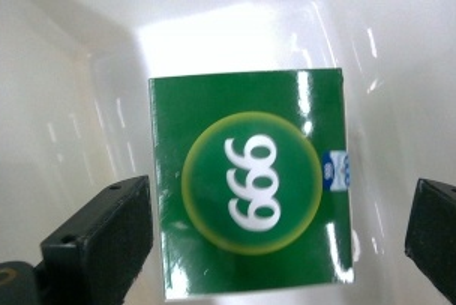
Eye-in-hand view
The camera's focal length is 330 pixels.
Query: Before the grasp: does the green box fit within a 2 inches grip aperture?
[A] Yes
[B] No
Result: [B] No
